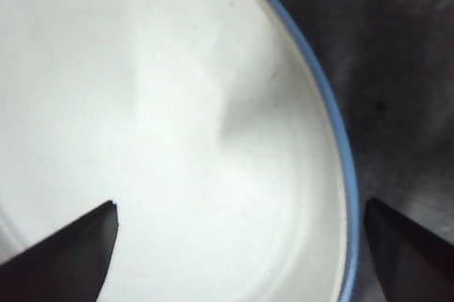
I need to line up with the white plate seen at (114,63). How far sideways in centimetres? left: 5.4
Along the tool's up/down axis, how far is the white plate seen at (114,63) from the gripper's pointing line in centimetres? up: 2.7
What's the remaining forward stroke to the white plate seen at (114,63) in centimetres? 7.0
